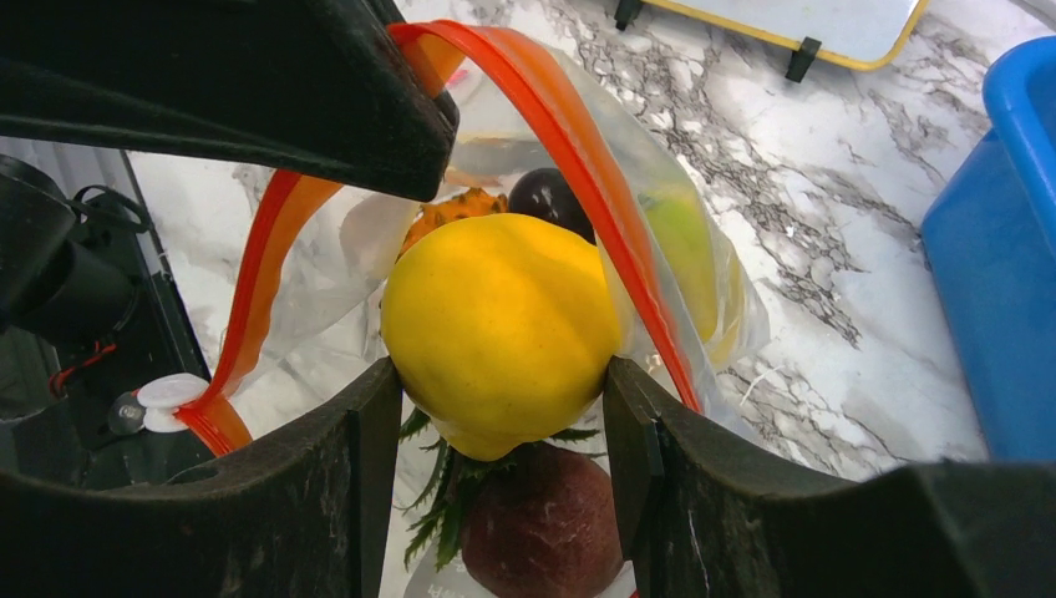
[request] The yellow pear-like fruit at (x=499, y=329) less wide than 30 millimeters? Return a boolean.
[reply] false
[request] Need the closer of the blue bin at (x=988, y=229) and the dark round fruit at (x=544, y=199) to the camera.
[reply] the dark round fruit
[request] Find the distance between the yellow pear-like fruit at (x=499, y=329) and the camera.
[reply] 0.124 meters
